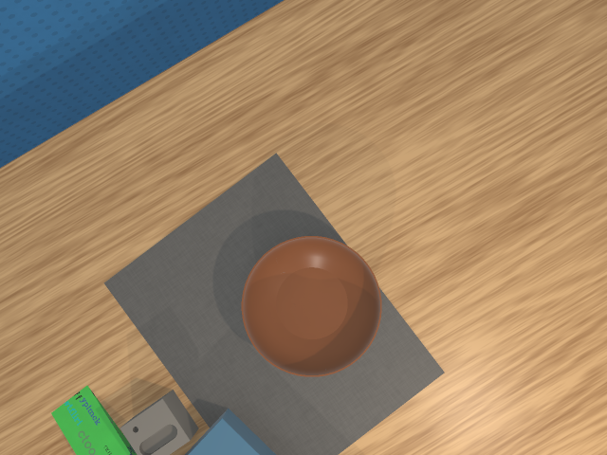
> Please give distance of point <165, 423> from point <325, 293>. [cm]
25
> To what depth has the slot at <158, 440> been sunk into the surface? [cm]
1
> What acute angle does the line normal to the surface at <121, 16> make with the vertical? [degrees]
90
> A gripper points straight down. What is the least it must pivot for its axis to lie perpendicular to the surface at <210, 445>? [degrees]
0
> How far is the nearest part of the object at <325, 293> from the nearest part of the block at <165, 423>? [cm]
13
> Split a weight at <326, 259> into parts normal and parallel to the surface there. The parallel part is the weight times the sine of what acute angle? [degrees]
35
